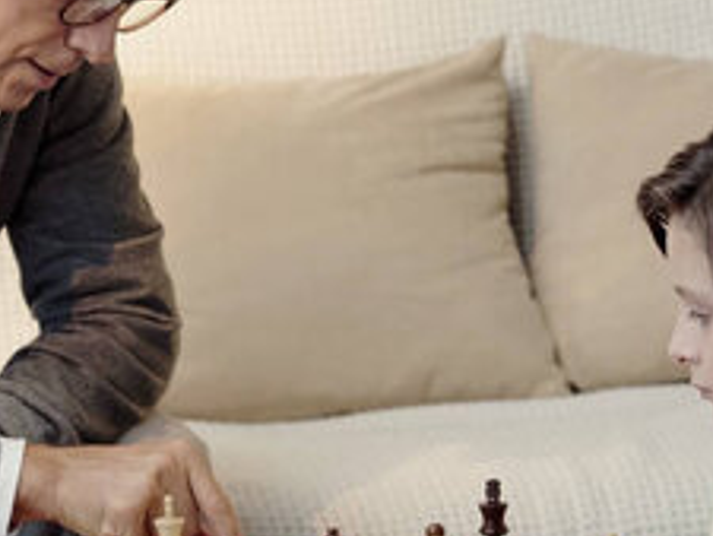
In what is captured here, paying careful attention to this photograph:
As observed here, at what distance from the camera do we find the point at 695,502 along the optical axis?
238cm

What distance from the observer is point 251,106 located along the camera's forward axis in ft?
9.03

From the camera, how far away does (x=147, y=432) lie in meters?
2.30

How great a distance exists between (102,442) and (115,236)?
0.19 meters

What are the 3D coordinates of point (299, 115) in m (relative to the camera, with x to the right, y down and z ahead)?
(-0.06, -0.16, 2.76)

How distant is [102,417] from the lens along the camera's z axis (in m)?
2.27

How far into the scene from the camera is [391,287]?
8.86ft

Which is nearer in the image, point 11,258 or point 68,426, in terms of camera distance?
point 68,426

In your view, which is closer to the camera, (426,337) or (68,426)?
(68,426)

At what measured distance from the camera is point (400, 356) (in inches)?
106

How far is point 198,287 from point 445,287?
0.25m

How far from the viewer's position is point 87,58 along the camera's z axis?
2.03 metres

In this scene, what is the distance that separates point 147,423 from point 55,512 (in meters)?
0.39

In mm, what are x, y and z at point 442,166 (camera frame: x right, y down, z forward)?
(89, -105, 2765)

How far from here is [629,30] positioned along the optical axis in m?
2.93

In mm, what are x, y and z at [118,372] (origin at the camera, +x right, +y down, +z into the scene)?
(-204, 90, 2276)

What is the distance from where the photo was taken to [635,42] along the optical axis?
9.60 ft

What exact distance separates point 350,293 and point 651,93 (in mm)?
395

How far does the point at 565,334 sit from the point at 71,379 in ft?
2.23

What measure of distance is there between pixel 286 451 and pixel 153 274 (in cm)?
25
